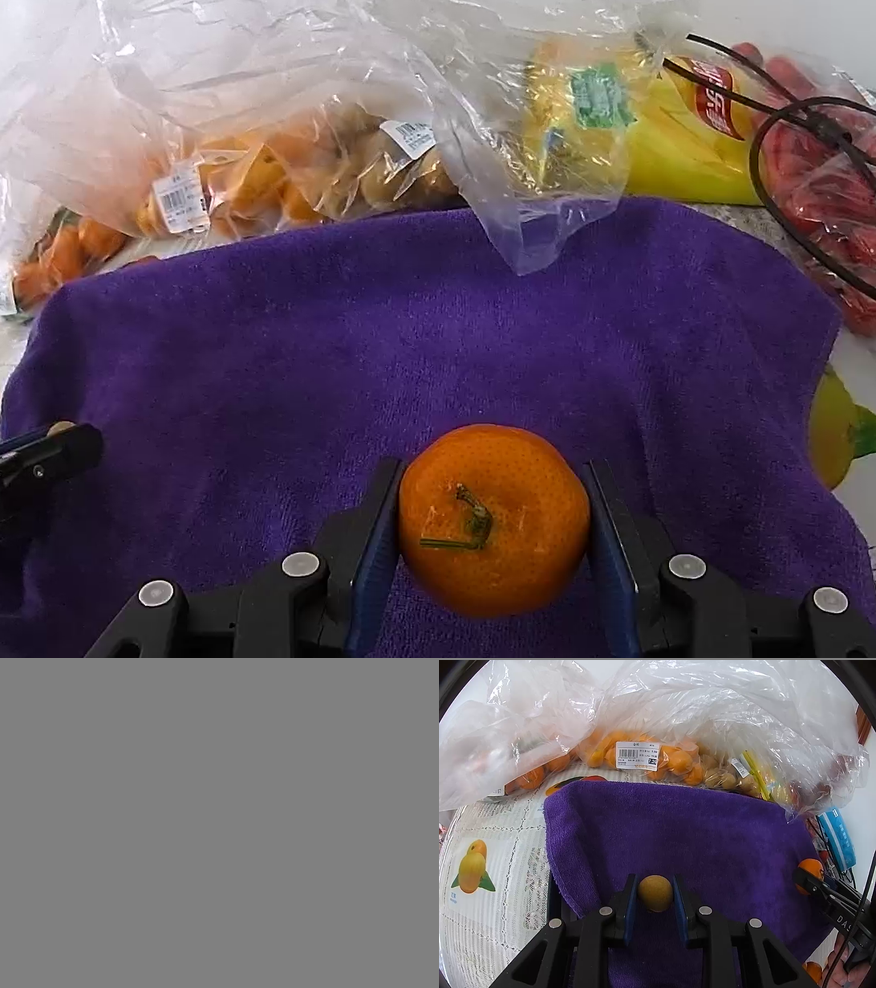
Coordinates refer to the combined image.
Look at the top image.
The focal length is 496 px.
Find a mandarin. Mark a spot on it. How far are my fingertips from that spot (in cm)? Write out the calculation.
Where the fingertips would meet: at (497, 482), depth ≈ 12.9 cm
Mandarin: at (495, 519), depth ≈ 8.9 cm
Ahead = object depth - fingertip depth = 8.9 - 12.9 = -4.0 cm
Right of the fingertips ≈ -0.1 cm
Down from the fingertips ≈ -0.4 cm
Distance = √(ahead² + right² + down²) = √((-4.0)² + (-0.1)² + (-0.4)²) = 4.0 cm
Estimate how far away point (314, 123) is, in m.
0.229
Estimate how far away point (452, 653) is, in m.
0.118
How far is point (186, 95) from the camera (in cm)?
18.2
